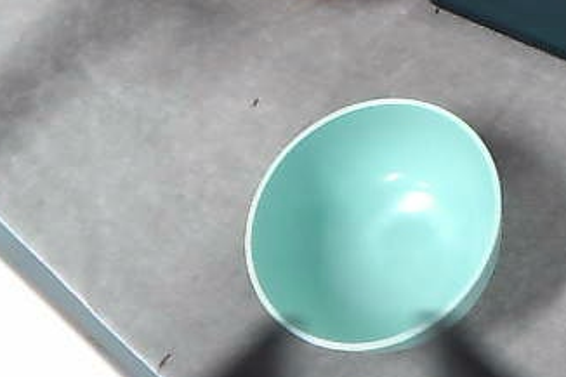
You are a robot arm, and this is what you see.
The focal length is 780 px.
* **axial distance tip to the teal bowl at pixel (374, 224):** 0.247 m.
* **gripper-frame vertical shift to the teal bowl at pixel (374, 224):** Down 0.104 m.
